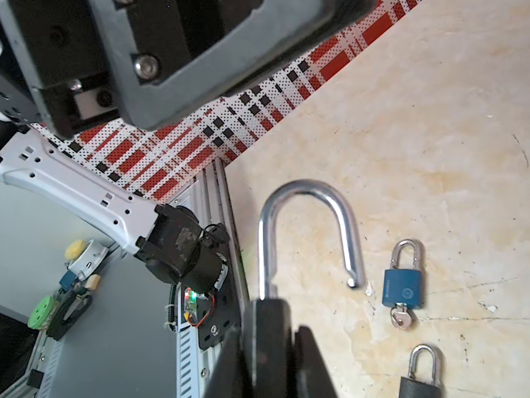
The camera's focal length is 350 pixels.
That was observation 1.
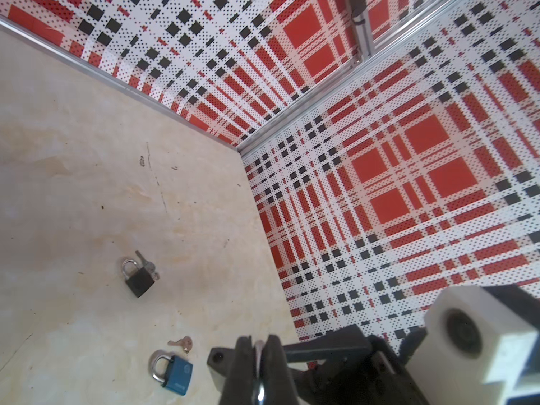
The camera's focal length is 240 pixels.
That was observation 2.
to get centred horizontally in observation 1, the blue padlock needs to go left.
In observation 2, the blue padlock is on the left.
